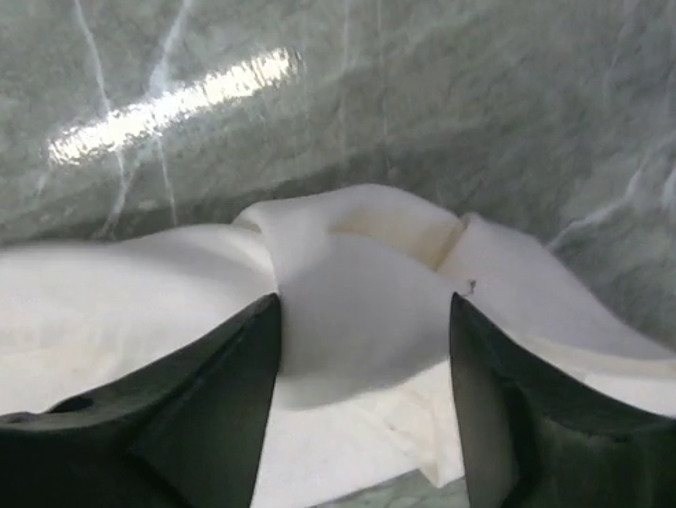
the surface at [59, 25] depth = 227 mm
the surface at [43, 168] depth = 252 mm
the surface at [143, 157] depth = 243 mm
